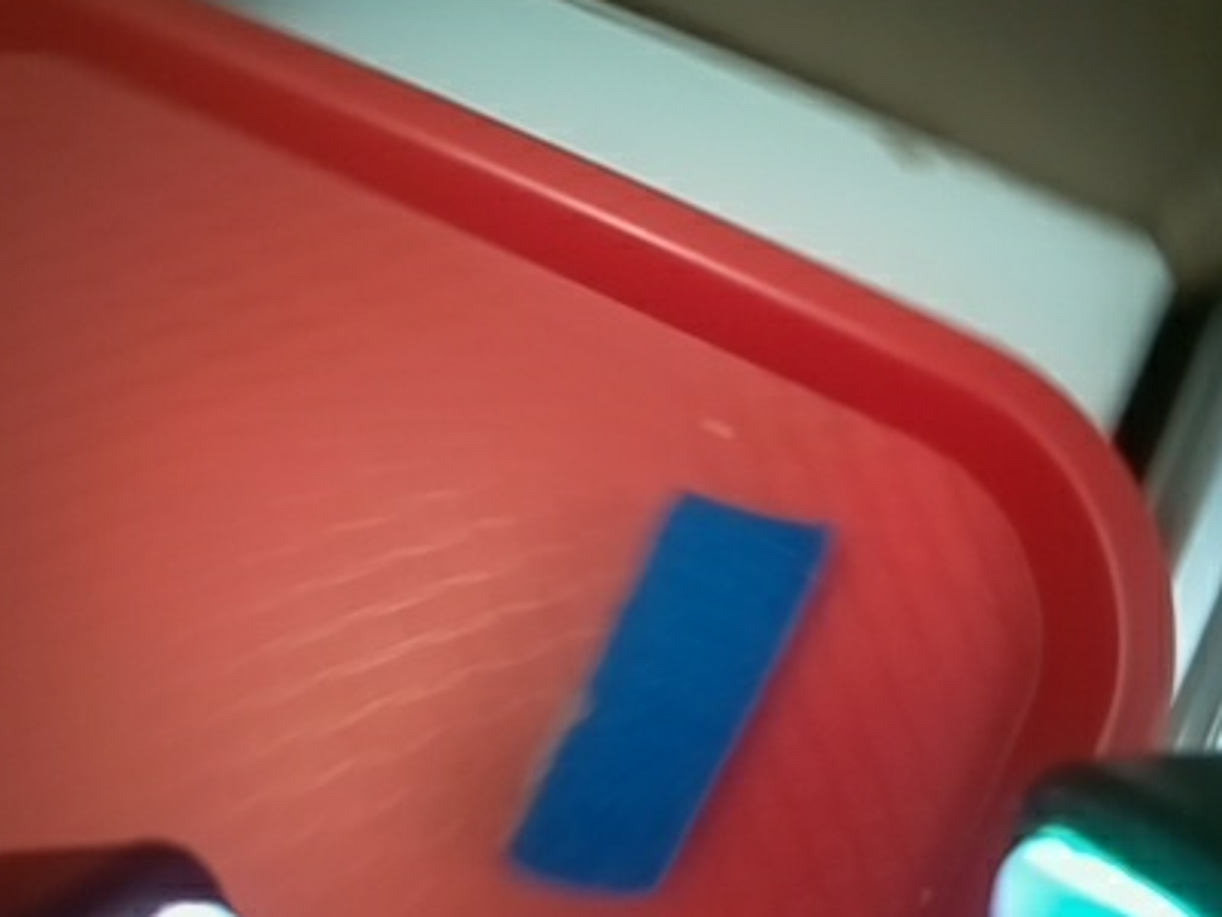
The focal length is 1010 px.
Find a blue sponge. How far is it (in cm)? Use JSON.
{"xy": [668, 696], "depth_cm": 17.3}
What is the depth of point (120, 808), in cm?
16.7
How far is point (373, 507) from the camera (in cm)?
17.6
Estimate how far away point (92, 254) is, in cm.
17.9
